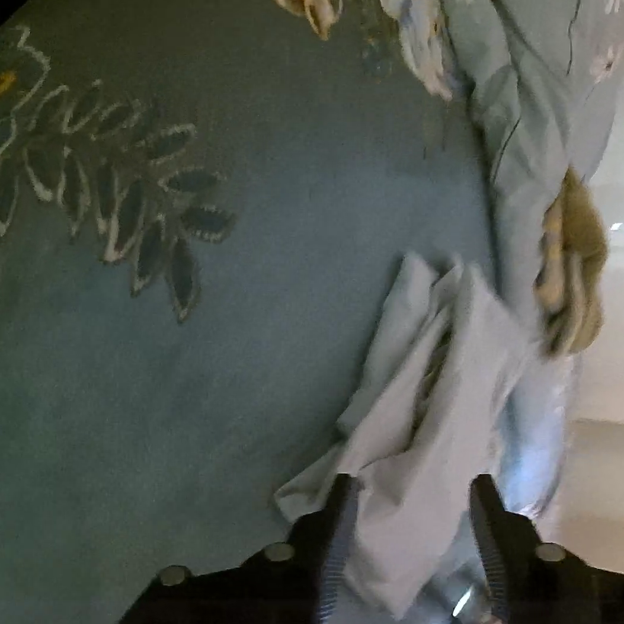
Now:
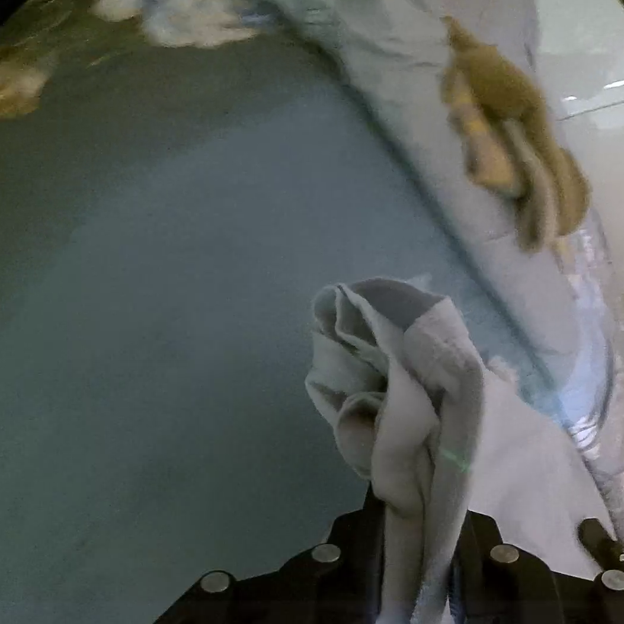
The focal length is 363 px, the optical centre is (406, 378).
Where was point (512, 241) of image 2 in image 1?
[537, 346]
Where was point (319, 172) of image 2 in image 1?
[457, 241]
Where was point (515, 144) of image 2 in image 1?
[572, 273]
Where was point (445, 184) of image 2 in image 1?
[517, 287]
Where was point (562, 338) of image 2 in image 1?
[539, 434]
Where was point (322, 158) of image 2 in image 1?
[461, 231]
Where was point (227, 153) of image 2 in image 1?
[422, 195]
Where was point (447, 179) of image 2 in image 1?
[520, 284]
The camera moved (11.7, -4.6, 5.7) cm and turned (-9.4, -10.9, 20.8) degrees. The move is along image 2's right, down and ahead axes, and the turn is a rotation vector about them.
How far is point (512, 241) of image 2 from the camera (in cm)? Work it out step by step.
Same point in image 1: (537, 346)
Lens distortion: too large to triangulate
Depth: about 39.7 cm
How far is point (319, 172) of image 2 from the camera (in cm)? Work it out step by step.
Same point in image 1: (457, 241)
Lens distortion: too large to triangulate
Depth: about 24.4 cm
